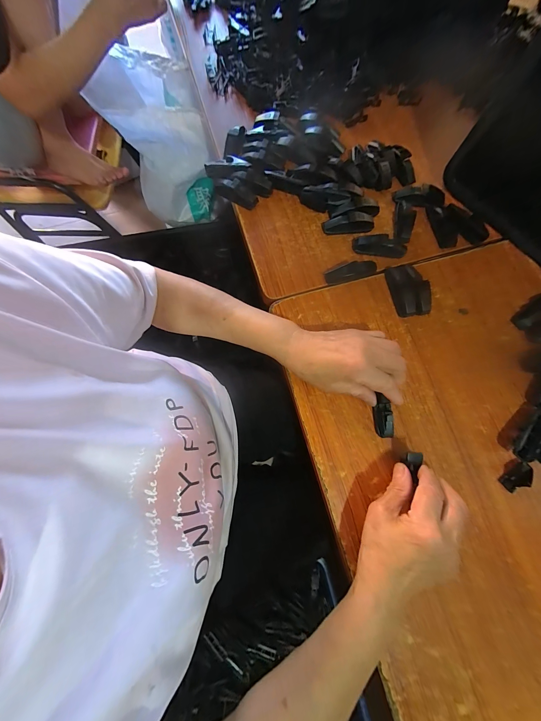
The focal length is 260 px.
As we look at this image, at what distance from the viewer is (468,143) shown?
0.358 meters

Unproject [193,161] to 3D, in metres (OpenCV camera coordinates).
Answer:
(-0.178, -0.462, 0.595)

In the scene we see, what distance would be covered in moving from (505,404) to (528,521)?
136mm

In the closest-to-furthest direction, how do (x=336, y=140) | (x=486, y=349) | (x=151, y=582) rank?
(x=151, y=582) < (x=486, y=349) < (x=336, y=140)

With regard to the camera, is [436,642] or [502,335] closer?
[436,642]

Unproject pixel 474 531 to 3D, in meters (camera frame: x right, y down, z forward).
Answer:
(0.238, 0.199, 0.298)

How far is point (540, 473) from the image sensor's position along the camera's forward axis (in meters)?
0.311

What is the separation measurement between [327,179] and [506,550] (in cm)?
53.9

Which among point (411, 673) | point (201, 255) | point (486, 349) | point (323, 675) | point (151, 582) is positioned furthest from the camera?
point (201, 255)

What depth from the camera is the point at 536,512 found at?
12.03 inches

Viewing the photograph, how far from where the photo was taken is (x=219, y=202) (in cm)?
75.8

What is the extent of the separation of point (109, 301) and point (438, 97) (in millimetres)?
657

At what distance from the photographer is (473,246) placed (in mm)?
385

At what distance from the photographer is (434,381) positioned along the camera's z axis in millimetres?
339

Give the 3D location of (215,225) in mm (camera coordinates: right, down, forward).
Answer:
(-158, -385, 730)

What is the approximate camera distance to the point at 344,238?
1.271ft

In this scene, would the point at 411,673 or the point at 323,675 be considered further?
the point at 411,673

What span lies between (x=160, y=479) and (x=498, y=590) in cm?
38.8

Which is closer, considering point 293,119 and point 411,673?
point 411,673

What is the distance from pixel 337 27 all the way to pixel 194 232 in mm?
488

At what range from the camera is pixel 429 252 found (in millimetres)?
386

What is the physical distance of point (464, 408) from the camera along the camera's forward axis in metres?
0.332

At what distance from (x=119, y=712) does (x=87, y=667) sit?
46 millimetres
